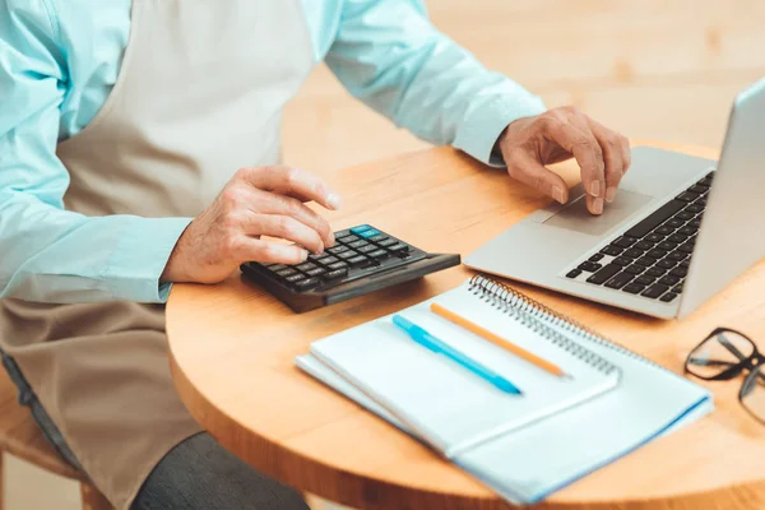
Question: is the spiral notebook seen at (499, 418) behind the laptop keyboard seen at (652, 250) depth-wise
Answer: No

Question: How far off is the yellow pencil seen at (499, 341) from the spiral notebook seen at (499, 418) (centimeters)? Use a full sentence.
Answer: The actual distance between the spiral notebook seen at (499, 418) and the yellow pencil seen at (499, 341) is close to 11.8 cm.

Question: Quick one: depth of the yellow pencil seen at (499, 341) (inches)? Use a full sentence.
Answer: The yellow pencil seen at (499, 341) sits 47.6 in from the camera.

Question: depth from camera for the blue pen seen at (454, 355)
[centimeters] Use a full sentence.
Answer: The blue pen seen at (454, 355) is at a depth of 119.0 cm.

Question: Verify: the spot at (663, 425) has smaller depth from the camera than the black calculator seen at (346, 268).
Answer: Yes

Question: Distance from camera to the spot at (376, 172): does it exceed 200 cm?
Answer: No

